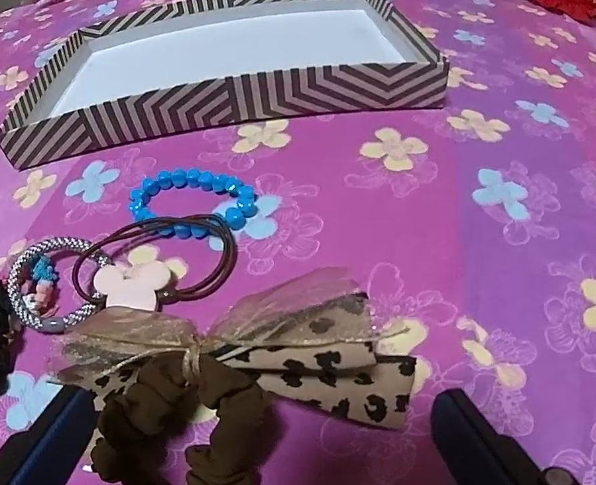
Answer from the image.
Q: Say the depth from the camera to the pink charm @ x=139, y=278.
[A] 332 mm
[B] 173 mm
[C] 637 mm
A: B
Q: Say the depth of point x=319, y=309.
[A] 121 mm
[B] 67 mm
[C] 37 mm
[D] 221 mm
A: A
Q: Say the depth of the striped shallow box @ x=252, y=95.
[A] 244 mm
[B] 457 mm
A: A
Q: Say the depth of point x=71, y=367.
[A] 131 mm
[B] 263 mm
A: A
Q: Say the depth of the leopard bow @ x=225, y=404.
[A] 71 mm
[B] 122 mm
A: B
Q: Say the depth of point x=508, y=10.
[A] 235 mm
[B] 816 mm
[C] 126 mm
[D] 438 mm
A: D
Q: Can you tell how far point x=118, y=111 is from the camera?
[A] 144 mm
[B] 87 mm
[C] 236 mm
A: C
